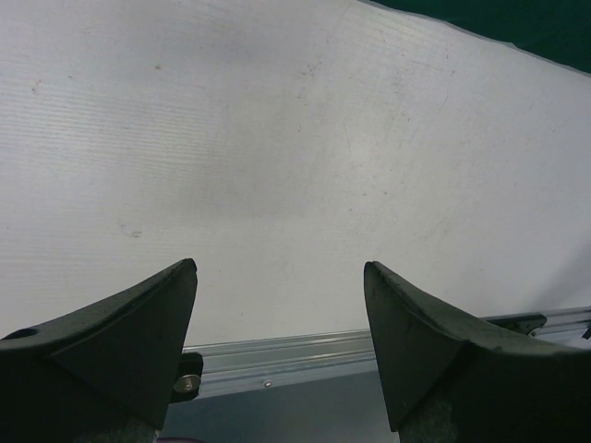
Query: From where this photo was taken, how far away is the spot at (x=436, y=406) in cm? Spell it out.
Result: Seven centimetres
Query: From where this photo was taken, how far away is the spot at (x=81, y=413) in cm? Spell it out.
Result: Seven centimetres
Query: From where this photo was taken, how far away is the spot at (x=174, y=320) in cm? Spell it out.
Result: Twelve centimetres
